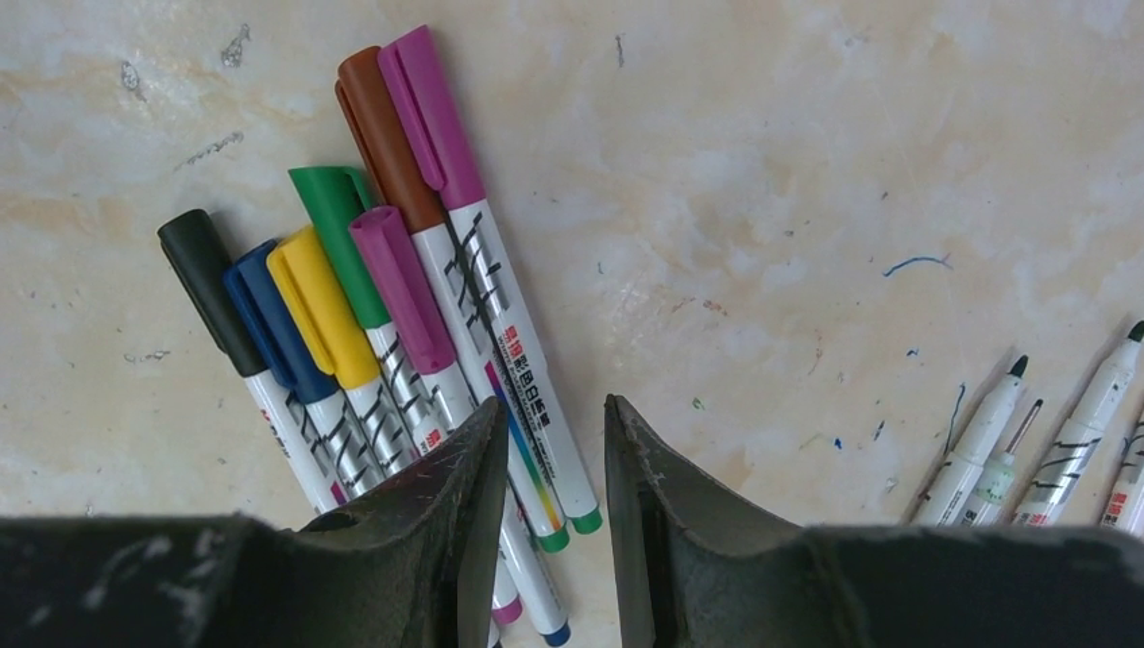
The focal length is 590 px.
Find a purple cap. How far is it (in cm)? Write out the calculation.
Location: (406, 60)
Edge pixels: (400, 38), (460, 207)
Apparent size = √((460 - 400)² + (207 - 38)²) = 179 px
Physical size ≈ 3.9 cm
Depth = focal length · physical size / apparent size = 590 · 3.9 / 179 = 12.9 cm
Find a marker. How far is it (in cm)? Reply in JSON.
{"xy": [1082, 431], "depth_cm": 18.4}
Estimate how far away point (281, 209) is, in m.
0.15
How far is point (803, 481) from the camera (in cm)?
18.4
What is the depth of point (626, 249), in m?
0.16
